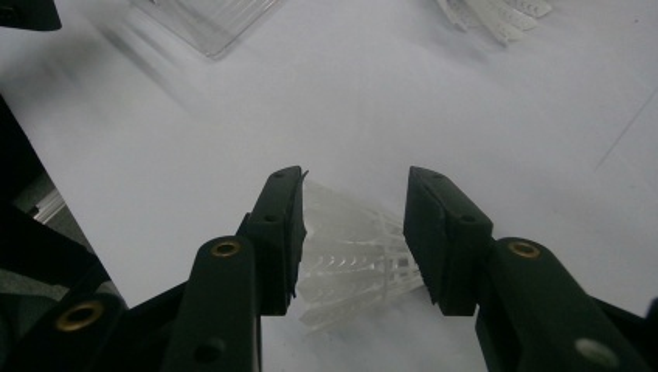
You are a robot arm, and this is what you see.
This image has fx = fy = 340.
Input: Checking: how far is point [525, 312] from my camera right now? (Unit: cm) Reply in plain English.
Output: I'd estimate 5.5 cm.
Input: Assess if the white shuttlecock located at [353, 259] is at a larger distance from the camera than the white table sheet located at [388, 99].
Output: No
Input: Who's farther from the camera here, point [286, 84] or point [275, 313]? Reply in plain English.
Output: Point [286, 84] is further away.
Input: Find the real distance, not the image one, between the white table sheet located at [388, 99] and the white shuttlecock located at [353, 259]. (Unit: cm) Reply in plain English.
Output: Straight line: 9.7 cm.
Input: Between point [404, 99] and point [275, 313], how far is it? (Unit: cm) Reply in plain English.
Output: Roughly 15.6 cm.
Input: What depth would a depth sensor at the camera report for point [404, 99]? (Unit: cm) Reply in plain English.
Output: It's about 19.9 cm away.
